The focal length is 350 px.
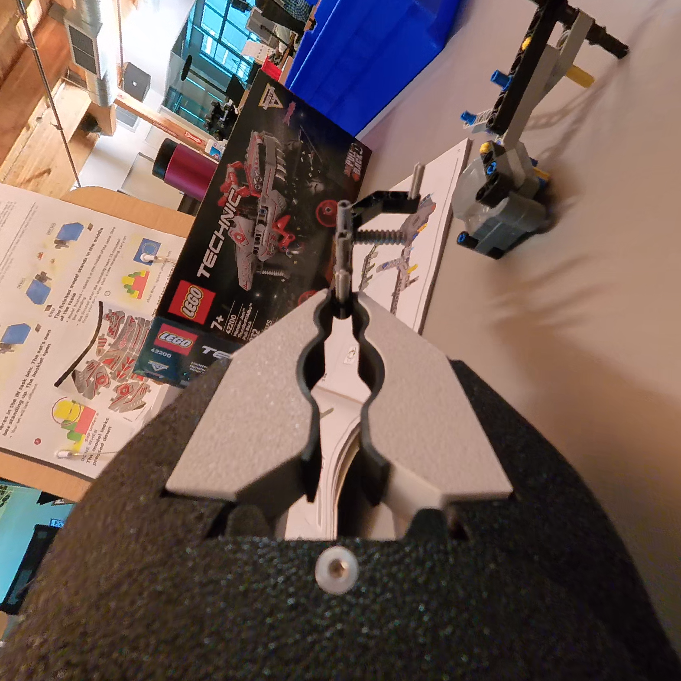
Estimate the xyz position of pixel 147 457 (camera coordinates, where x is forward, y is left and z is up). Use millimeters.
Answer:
(71, 39, -23)

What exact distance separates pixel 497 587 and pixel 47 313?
503 mm

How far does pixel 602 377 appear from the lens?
12.3 cm

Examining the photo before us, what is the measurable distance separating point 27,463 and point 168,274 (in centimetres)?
24.6

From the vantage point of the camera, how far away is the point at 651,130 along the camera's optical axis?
13.7 centimetres

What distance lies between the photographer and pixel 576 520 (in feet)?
0.201

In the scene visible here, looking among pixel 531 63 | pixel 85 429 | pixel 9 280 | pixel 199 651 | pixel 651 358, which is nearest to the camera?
pixel 199 651

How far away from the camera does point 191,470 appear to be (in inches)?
2.70

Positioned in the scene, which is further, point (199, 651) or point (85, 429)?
point (85, 429)

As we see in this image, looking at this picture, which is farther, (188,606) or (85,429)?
(85,429)

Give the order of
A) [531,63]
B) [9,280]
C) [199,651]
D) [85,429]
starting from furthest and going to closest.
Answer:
1. [9,280]
2. [85,429]
3. [531,63]
4. [199,651]

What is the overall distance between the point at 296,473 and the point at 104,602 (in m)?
0.033

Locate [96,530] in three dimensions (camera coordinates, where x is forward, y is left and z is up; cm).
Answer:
(5.9, 4.1, -3.1)

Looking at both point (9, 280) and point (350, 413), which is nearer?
point (350, 413)

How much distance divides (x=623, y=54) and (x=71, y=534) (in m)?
0.258

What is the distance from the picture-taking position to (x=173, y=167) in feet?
1.563

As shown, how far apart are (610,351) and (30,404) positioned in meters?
0.505

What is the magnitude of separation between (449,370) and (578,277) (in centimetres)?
9.1

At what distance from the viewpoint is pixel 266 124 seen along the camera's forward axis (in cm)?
33.4

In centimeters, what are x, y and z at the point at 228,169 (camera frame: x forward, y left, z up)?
(31.5, 10.3, 15.8)

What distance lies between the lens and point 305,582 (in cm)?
5.0

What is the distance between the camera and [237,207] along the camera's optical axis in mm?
317

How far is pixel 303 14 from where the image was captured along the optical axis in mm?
2917
